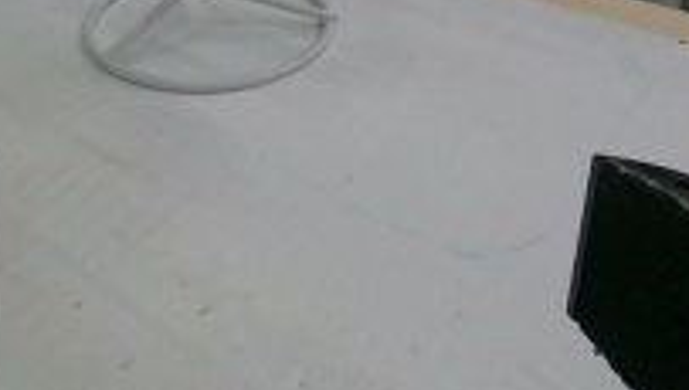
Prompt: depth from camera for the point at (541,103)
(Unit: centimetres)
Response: ~35.6 cm

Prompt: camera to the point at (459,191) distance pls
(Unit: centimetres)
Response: ~30.6 cm

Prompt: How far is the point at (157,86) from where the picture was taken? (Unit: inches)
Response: ~13.7 in

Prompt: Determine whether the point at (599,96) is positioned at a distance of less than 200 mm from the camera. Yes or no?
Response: no

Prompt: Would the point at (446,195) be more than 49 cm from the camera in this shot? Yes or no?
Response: no

